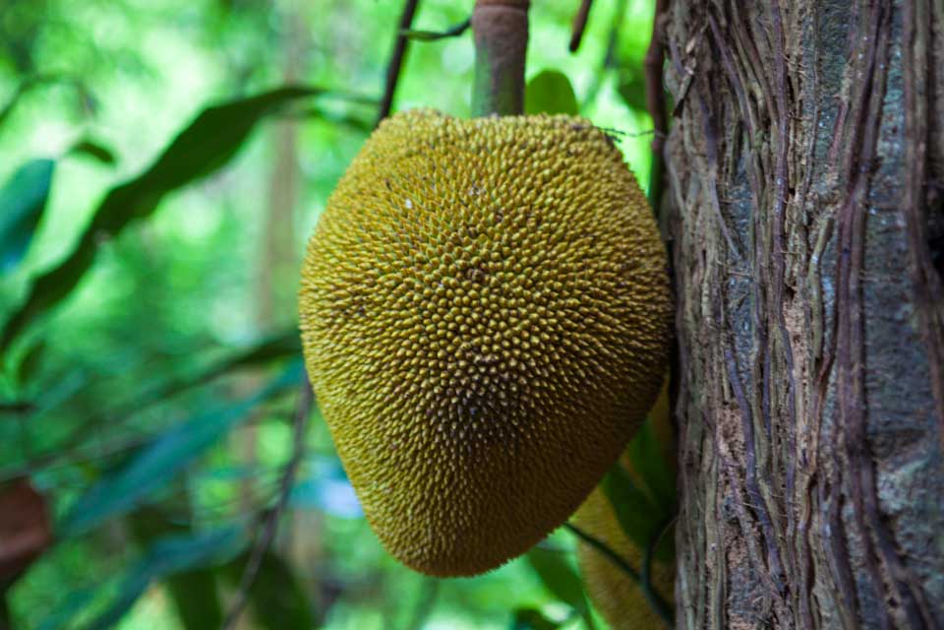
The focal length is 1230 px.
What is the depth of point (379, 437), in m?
0.71
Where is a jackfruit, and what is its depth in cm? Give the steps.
Location: (484, 327)
Edges: (452, 575), (507, 118)
Size in the image = sqrt((507 - 452)**2 + (575 - 118)**2) = 460 px
True size ~ 26.7 cm
Distance from the camera = focal length * true size / size in the image = 1230 * 26.7 / 460 = 71.4 cm
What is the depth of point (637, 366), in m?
0.72
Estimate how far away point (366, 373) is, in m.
0.71
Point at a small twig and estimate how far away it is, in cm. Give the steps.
Location: (438, 33)
Edges: (401, 35), (471, 24)
Size in the image = sqrt((471 - 401)**2 + (35 - 24)**2) = 71 px
True size ~ 4.8 cm
Distance from the camera = focal length * true size / size in the image = 1230 * 4.8 / 71 = 83.2 cm
